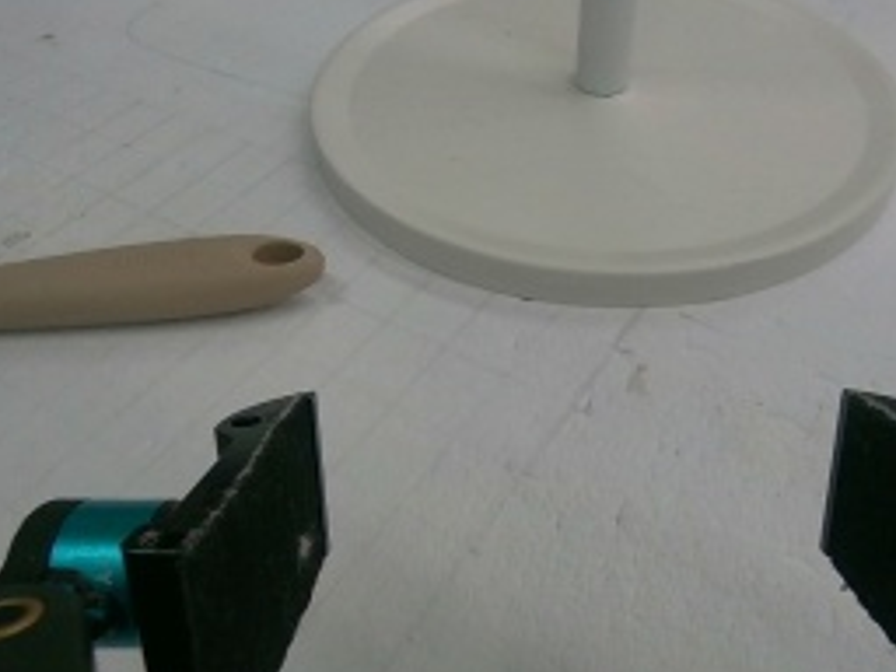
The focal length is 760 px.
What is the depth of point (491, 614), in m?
0.157
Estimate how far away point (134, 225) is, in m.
0.242
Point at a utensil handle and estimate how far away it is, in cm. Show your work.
Position in the image: (85, 288)
Edges: (35, 262), (43, 331)
Apparent size = sqrt((43 - 35)^2 + (331 - 262)^2) = 69 px
Physical size: about 1.9 cm
Depth = focal length * physical size / apparent size = 760 * 1.9 / 69 = 20.9 cm
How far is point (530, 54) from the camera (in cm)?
28.4
